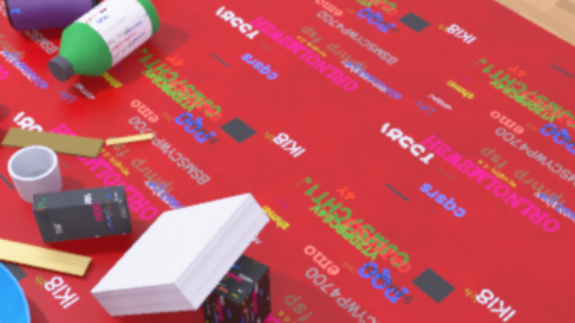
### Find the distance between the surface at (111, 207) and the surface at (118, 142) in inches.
6

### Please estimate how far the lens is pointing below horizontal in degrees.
46

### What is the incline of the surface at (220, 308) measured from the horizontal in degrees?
90

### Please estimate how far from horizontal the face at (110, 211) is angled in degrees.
90

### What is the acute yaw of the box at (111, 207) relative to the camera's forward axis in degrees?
83

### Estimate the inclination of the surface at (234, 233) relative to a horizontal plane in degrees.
50

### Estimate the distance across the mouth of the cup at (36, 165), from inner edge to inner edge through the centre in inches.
2

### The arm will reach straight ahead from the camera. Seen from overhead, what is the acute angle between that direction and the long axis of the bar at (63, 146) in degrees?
78

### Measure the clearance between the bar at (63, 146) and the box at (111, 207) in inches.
4

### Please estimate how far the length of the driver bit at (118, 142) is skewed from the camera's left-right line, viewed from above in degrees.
12

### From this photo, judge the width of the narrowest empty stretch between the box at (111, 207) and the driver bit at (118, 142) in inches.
4

